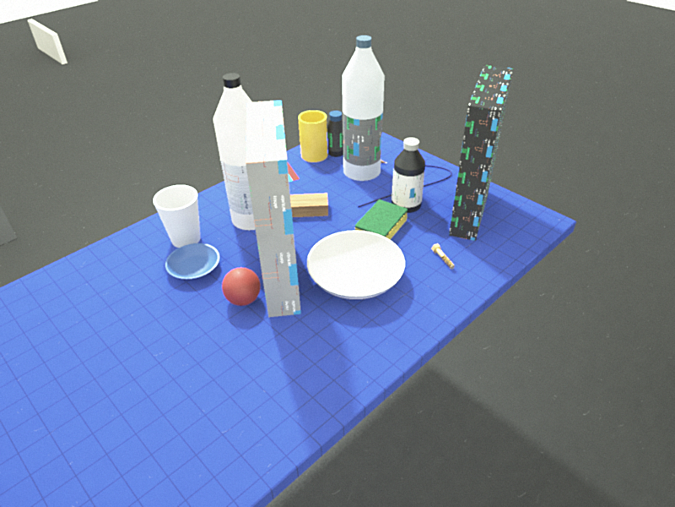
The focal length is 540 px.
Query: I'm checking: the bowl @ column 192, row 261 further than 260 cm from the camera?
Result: No.
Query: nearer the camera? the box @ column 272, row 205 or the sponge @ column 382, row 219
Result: The box is nearer.
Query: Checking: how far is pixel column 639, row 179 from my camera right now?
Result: It's about 255.5 cm away.
